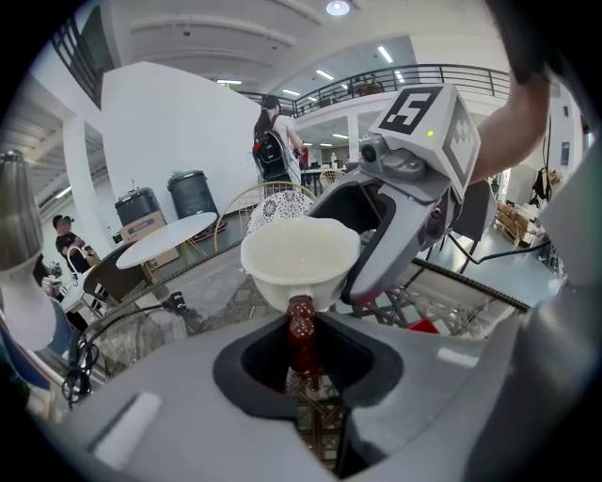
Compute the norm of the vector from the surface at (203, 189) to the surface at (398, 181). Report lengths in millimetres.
2446mm
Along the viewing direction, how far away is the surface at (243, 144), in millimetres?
2519mm
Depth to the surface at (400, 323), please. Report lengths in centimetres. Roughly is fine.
14cm
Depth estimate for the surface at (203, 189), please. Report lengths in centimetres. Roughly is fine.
182cm
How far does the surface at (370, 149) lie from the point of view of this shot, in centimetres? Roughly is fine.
11cm
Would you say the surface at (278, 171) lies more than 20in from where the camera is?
yes
